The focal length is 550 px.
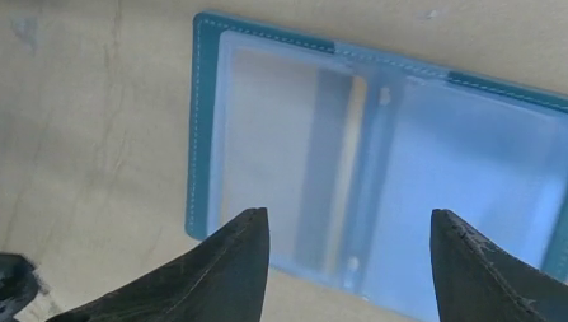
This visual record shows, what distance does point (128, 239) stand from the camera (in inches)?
11.33

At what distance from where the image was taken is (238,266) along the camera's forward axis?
110 millimetres

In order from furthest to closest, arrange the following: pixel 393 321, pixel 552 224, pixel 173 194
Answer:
pixel 173 194
pixel 393 321
pixel 552 224

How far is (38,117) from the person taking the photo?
0.285m

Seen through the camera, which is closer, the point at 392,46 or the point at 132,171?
the point at 392,46

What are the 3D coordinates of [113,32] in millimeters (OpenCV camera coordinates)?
(-73, -56, 246)

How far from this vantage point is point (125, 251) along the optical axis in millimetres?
292

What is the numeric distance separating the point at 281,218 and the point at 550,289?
15.9 cm

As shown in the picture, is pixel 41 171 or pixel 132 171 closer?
pixel 132 171

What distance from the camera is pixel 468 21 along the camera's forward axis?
0.585ft

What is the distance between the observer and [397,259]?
0.217 meters

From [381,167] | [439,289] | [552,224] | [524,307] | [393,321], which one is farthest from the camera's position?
[393,321]

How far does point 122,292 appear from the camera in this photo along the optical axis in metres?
0.092

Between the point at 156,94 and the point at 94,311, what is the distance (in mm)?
175

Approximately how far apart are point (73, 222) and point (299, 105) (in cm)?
15.1

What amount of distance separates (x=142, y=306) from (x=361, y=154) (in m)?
0.139

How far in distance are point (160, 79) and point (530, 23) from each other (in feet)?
0.500

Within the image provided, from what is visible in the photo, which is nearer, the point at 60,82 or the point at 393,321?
the point at 393,321

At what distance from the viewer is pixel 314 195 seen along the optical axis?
228 millimetres

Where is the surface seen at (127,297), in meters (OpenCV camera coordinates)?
(-0.023, 0.021, 0.089)

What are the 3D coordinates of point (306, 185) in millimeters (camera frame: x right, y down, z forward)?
(10, 10, 228)

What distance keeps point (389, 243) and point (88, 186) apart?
0.511ft

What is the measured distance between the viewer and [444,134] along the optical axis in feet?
0.621
